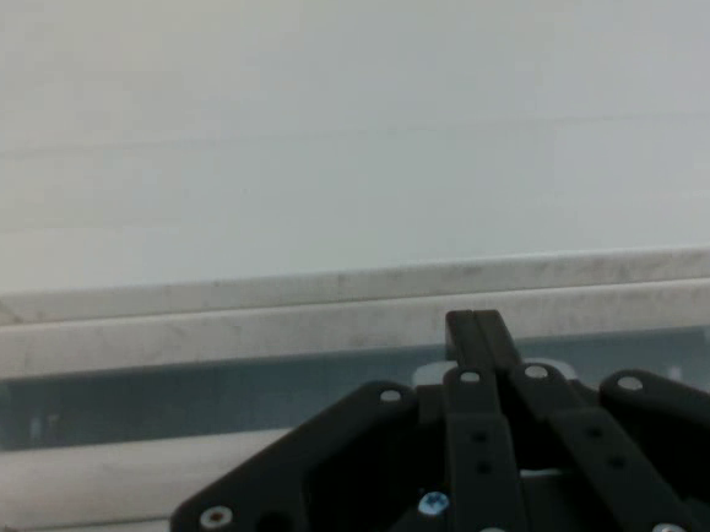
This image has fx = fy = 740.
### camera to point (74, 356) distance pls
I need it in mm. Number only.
208

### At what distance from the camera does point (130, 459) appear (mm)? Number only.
187

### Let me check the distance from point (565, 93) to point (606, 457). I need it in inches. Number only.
6.3

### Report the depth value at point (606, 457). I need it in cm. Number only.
11.0

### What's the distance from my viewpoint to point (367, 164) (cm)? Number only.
22.3

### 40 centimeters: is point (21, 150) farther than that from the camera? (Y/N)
N

